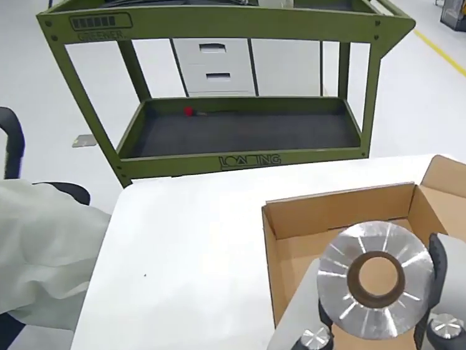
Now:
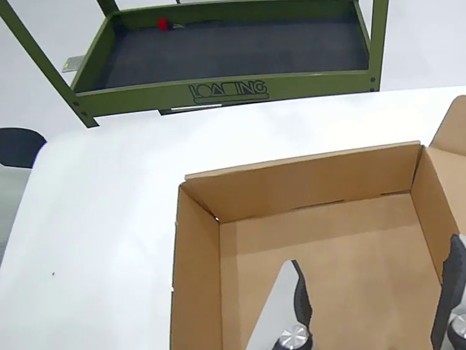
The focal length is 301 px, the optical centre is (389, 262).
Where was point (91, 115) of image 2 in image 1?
[129, 177]
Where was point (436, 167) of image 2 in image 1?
[427, 197]
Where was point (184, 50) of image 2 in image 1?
[208, 131]
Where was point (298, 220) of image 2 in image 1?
[331, 237]
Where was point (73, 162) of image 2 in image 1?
[152, 202]
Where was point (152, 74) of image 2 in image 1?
[182, 149]
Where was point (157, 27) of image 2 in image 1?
[183, 114]
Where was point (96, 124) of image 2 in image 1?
[131, 185]
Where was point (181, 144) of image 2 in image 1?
[238, 191]
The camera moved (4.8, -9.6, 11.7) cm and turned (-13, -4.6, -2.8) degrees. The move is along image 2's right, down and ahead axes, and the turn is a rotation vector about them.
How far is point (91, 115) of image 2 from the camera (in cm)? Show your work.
Same point in image 1: (129, 177)
Lens distortion: too large to triangulate
Depth by eye ≈ 59.5 cm
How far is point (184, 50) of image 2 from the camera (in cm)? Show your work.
Same point in image 1: (208, 131)
Lens distortion: too large to triangulate
Depth by eye ≈ 71.1 cm
